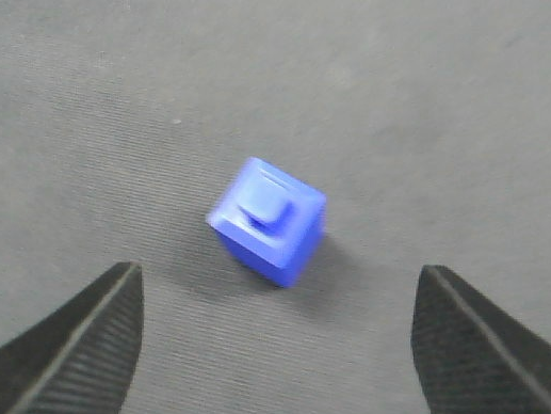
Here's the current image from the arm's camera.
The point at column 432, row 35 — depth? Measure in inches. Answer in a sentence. Its depth is about 15.4 inches.
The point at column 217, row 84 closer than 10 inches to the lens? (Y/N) N
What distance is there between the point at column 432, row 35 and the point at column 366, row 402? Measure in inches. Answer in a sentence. I get 10.4 inches.
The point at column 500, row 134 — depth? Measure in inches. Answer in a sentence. It's 14.1 inches away.
